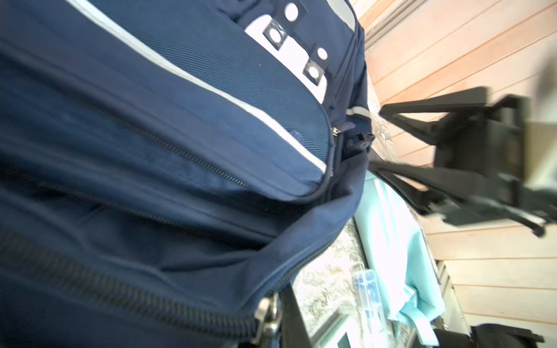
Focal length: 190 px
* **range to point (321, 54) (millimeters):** 252
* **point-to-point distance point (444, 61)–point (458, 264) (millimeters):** 573
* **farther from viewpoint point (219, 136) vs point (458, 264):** point (458, 264)
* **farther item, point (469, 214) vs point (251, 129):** point (469, 214)
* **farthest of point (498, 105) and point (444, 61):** point (444, 61)
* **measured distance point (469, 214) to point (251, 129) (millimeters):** 182
